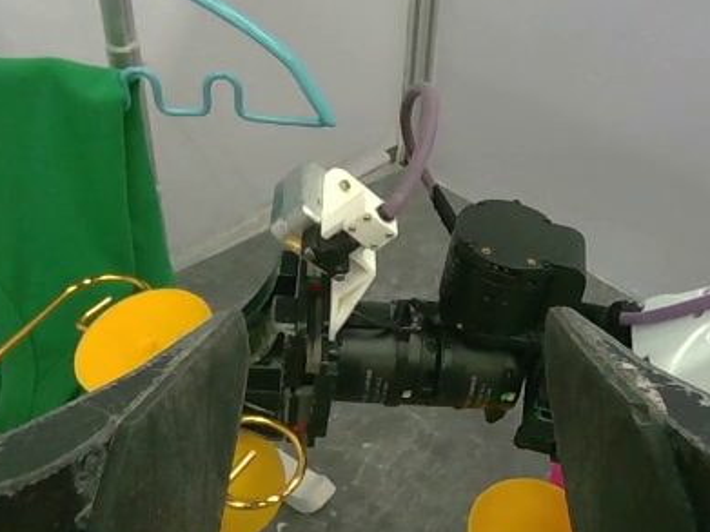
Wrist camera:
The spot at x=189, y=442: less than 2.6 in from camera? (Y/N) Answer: N
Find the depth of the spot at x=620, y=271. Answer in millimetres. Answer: 908 mm
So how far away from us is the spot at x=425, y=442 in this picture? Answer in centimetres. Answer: 68.7 cm
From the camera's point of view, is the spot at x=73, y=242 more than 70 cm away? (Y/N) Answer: N
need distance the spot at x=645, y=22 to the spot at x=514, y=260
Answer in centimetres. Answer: 54.5 cm
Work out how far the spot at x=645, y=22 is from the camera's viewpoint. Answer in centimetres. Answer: 74.2 cm
